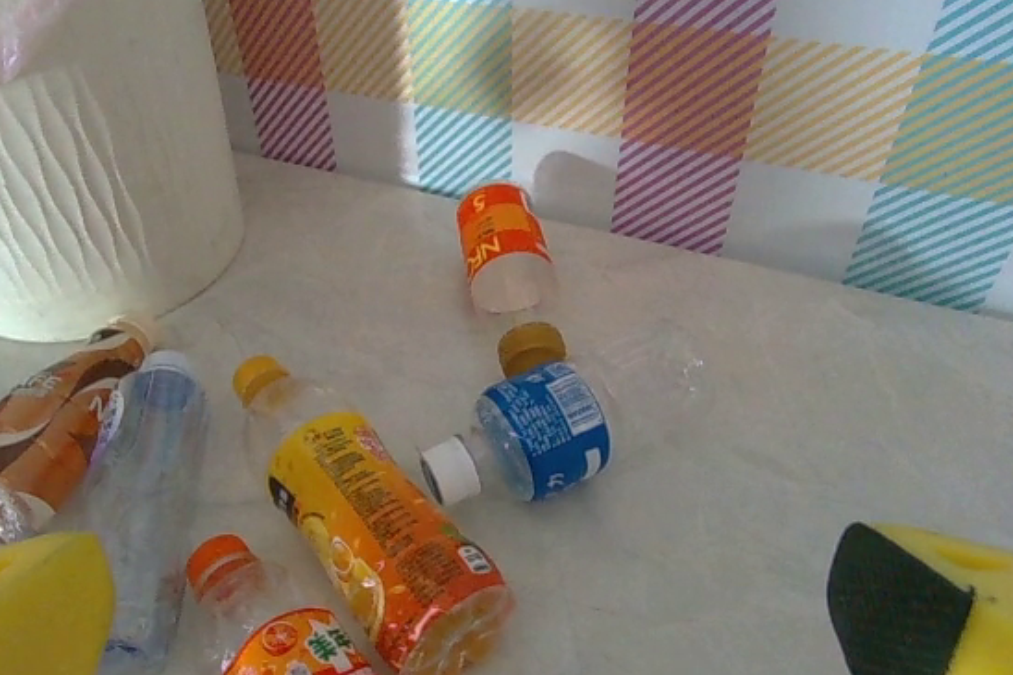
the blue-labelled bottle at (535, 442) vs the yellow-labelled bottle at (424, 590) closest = yellow-labelled bottle
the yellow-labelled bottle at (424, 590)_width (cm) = 5.3
